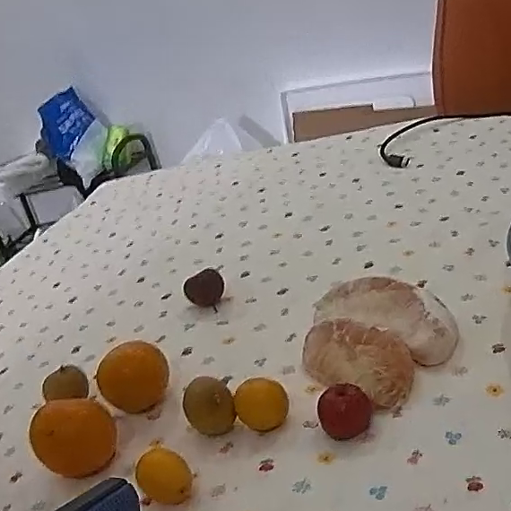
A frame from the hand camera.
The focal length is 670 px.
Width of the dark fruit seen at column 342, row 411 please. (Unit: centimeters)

2.3 cm

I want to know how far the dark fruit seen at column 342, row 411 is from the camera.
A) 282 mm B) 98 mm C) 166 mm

A

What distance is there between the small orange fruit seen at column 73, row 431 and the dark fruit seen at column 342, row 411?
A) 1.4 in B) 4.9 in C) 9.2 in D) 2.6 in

B

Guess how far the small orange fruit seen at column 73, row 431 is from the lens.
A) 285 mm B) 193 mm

A

